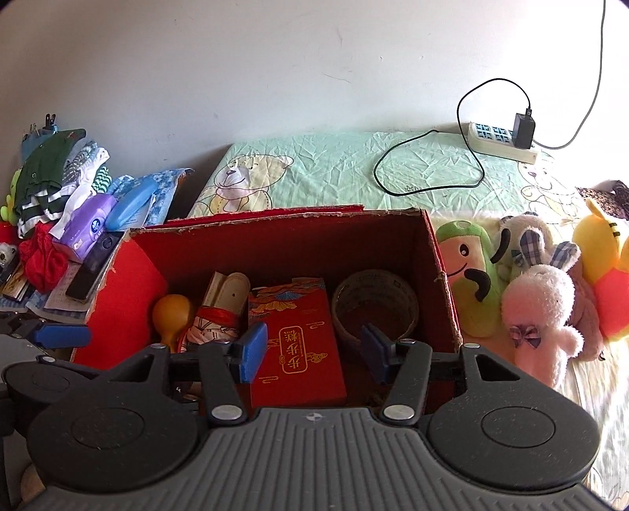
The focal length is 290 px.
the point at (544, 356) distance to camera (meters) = 0.196
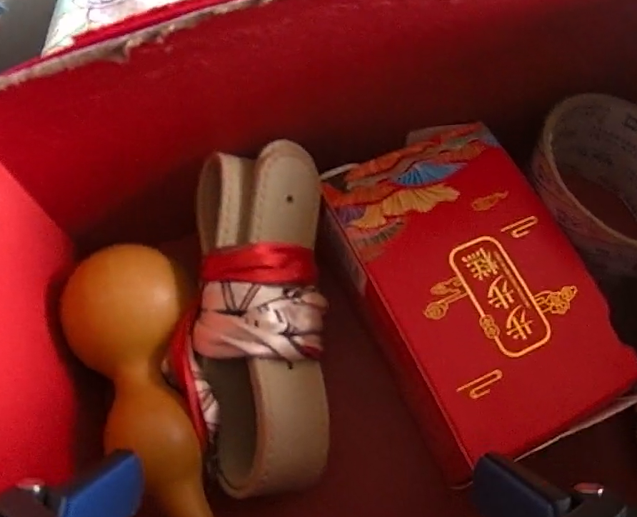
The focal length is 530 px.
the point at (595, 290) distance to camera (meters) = 0.185
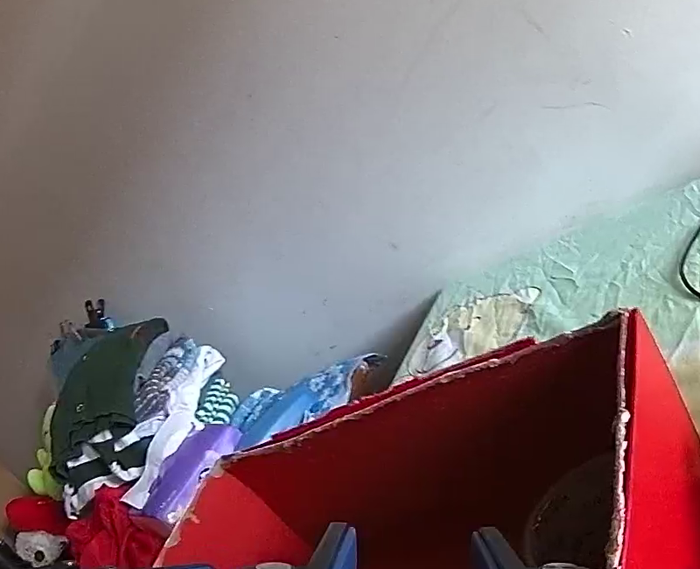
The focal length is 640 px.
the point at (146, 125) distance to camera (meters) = 0.868
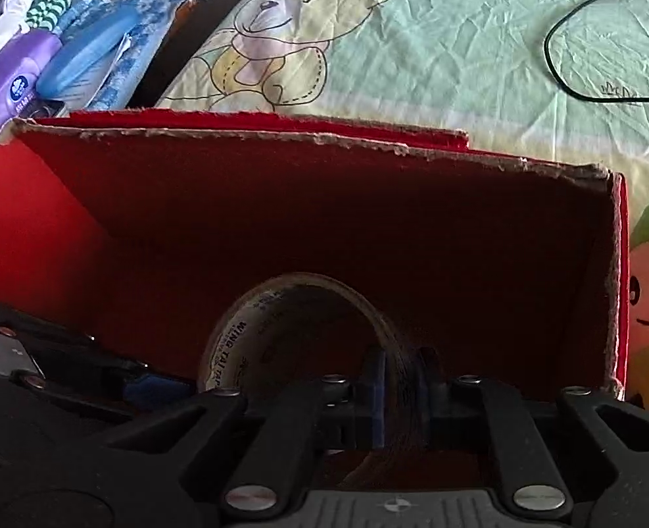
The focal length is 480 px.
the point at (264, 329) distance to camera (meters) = 0.179
